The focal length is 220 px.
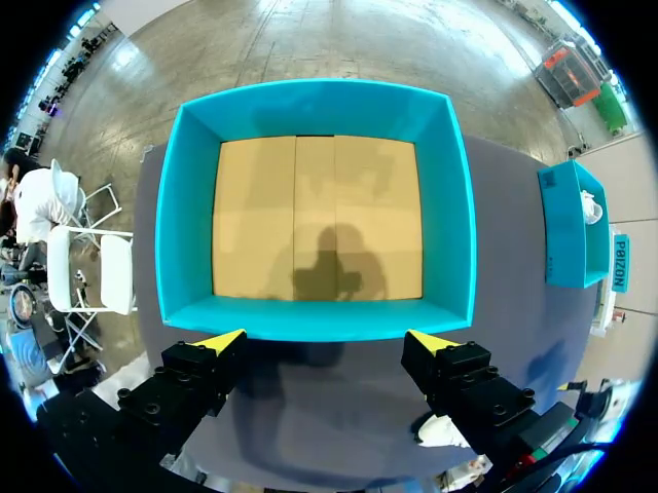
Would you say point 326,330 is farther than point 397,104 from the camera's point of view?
No

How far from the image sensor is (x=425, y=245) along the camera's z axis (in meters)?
0.331

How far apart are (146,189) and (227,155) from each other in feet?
0.721

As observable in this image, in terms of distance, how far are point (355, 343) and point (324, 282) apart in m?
0.119

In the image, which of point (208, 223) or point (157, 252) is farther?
point (208, 223)

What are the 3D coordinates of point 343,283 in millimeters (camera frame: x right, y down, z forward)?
(26, 51, 338)

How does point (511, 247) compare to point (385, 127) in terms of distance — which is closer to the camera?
point (385, 127)

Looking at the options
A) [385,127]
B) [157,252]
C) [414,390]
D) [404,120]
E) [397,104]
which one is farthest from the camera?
[414,390]

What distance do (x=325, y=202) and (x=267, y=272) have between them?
0.144 meters

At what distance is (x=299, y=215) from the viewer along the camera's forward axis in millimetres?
338

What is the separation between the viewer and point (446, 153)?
0.236 m

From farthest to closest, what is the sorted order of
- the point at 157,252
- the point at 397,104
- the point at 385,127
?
the point at 385,127
the point at 397,104
the point at 157,252

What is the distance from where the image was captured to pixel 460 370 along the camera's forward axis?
0.204 ft

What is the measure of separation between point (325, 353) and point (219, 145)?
16.58 inches

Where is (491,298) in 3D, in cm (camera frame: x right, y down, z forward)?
(33.9, 9.6, 34.6)

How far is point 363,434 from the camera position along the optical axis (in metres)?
0.344

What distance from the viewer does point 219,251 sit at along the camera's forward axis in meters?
0.337

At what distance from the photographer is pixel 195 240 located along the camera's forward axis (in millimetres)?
287

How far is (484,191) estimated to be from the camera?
346 mm

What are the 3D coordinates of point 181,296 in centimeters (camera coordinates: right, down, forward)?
(-19.8, 6.1, 24.3)

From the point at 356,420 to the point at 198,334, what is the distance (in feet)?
1.173

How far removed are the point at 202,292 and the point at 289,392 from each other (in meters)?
0.242

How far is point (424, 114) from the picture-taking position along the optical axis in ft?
0.814
